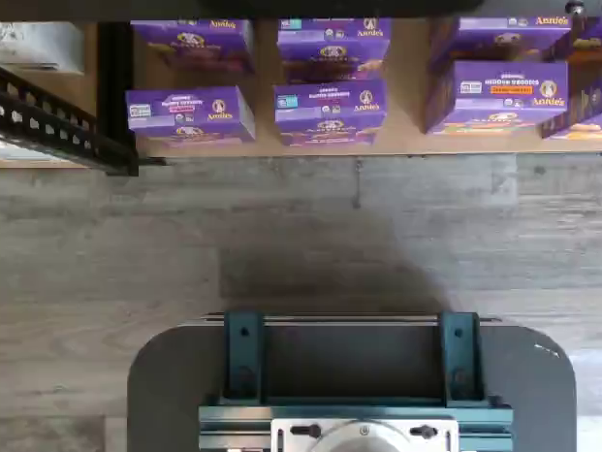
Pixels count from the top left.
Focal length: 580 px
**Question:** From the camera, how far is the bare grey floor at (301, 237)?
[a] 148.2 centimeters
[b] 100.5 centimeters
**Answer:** b

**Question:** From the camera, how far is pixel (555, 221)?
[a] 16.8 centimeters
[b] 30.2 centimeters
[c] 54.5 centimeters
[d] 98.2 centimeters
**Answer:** d

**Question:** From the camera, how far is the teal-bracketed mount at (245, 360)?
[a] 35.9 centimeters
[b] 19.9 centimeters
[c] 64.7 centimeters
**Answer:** c

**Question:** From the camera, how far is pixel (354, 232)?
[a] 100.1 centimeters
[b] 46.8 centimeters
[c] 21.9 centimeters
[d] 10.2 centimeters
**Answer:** a

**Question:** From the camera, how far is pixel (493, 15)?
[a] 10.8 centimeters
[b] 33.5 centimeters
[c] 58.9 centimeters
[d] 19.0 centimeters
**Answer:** b

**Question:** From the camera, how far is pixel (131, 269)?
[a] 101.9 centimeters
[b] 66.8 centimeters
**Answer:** a

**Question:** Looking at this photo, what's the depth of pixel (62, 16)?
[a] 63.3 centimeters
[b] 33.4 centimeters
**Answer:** b

